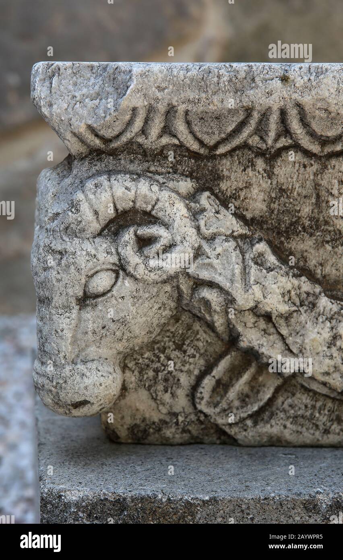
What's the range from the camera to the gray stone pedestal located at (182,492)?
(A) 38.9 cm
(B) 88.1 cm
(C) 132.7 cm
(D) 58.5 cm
B
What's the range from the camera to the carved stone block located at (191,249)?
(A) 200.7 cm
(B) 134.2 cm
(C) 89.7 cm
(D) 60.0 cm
C
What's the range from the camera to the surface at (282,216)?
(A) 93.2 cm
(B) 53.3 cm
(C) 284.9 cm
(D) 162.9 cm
A
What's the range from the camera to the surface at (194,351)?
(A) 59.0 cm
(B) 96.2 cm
B
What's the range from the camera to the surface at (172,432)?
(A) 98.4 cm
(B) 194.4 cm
A
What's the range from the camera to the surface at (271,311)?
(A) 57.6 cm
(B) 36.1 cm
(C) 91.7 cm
C
